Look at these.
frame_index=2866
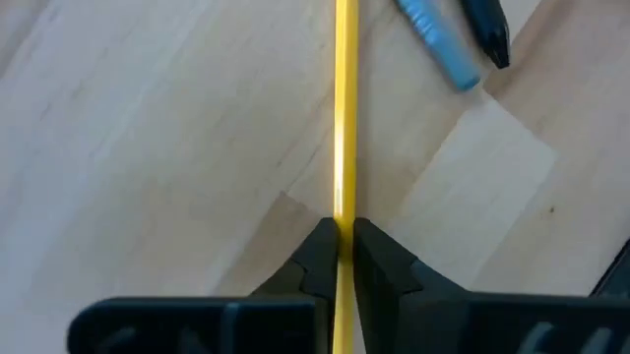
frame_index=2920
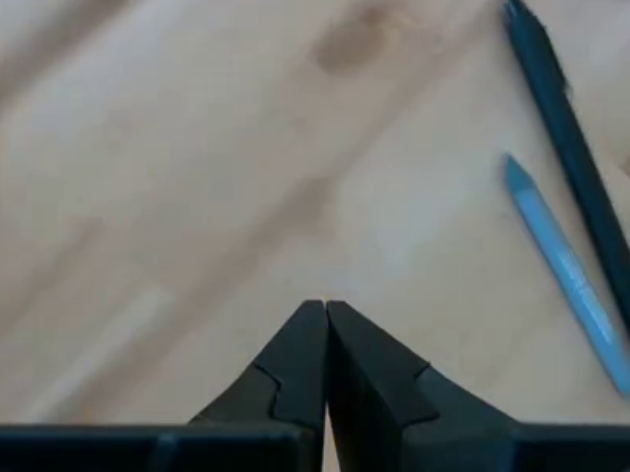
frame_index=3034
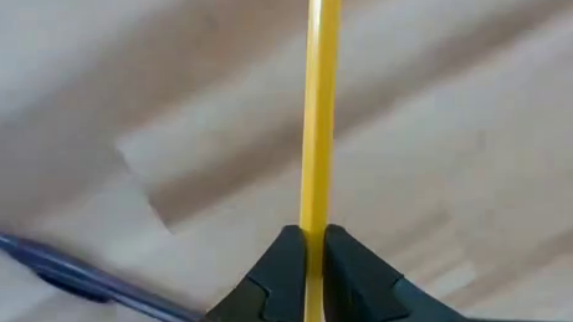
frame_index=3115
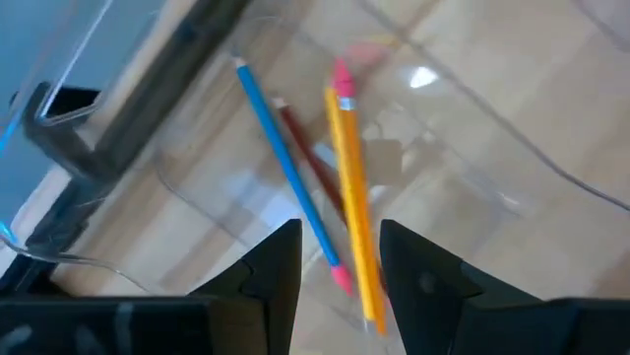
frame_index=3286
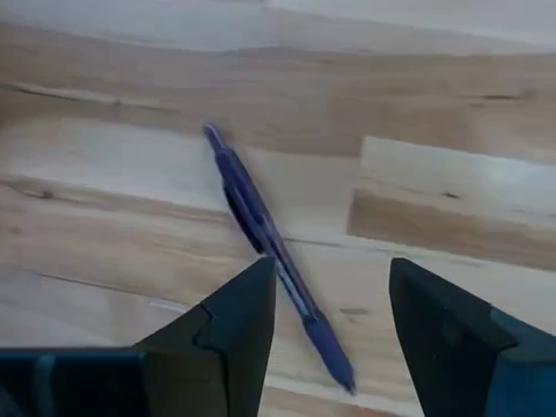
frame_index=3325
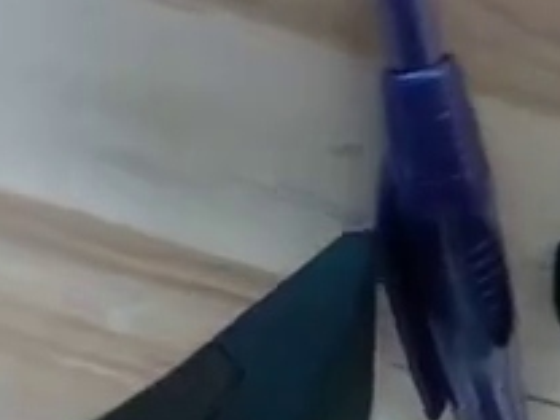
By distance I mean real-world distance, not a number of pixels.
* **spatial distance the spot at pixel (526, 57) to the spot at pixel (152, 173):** 4.6 cm
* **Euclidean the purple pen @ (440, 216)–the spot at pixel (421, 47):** 1.9 cm
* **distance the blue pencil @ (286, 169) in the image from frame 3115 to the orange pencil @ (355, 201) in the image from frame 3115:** 5.3 cm
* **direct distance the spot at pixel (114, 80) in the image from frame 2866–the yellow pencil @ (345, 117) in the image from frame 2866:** 6.3 cm
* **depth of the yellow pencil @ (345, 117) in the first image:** 9.0 cm
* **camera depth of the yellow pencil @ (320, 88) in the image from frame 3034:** 9.3 cm
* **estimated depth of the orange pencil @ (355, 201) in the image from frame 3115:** 21.9 cm
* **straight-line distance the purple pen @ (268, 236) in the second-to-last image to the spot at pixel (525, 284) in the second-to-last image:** 11.7 cm
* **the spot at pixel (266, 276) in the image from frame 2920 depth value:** 17.0 cm
